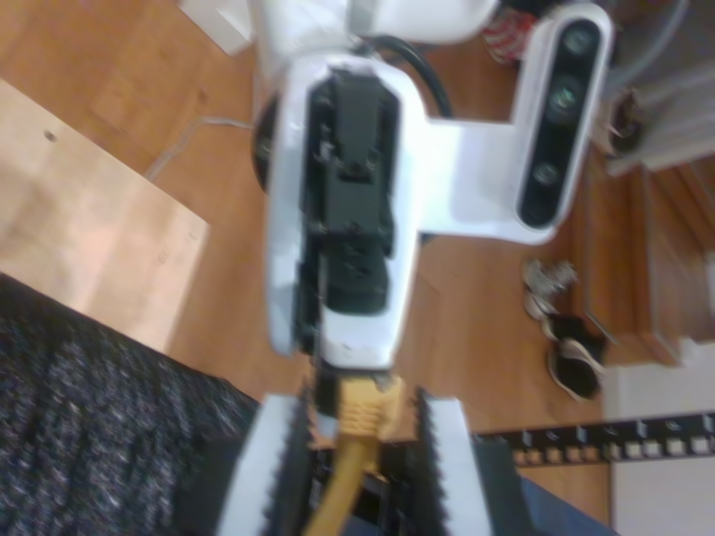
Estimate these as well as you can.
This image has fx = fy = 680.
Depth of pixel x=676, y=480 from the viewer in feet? 9.9
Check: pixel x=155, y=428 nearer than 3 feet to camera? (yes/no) yes
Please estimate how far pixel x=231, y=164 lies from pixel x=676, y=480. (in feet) 7.9
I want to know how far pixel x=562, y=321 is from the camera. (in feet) 10.4
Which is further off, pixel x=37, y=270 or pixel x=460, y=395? pixel x=460, y=395
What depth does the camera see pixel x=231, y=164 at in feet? 6.1
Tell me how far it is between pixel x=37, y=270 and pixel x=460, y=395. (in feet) 6.8
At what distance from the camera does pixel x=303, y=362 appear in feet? 6.3
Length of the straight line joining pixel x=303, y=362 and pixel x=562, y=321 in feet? 5.4
